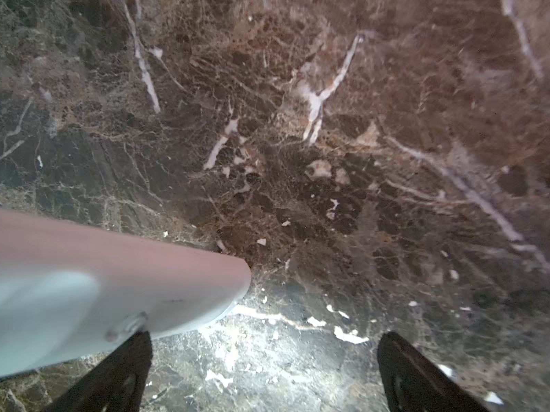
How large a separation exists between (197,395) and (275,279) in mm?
96

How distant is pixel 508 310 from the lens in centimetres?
14.1

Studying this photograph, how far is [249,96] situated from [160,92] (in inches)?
2.66

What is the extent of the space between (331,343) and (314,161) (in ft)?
0.367

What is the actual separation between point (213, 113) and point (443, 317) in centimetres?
19.3

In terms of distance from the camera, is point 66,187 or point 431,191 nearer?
point 431,191

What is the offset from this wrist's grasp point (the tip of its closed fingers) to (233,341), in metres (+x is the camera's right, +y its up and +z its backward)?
(-0.023, -0.034, -0.064)

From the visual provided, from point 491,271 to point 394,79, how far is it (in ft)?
0.405

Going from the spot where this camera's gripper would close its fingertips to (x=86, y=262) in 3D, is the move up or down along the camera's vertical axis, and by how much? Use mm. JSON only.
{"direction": "up", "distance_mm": 40}

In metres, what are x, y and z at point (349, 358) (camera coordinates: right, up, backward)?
(0.047, -0.092, -0.149)

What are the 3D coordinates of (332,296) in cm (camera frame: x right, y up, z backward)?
(3.7, -5.5, -15.1)

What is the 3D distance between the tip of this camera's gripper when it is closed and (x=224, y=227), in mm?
83

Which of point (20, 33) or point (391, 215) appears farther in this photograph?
point (20, 33)

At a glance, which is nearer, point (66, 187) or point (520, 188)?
point (520, 188)

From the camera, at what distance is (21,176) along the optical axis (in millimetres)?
179

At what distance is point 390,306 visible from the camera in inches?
5.81

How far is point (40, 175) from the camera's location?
0.177m

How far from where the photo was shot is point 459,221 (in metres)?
0.146

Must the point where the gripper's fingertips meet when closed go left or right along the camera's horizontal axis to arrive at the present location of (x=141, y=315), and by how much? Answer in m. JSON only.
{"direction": "left", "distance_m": 0.042}

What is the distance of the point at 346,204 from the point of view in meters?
0.153

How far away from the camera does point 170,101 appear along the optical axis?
16.8 centimetres

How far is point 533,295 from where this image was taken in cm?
14.0

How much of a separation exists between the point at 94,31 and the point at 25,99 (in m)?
0.078

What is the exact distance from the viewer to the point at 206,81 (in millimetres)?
166

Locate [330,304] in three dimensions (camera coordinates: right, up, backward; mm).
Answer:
(36, -60, -151)
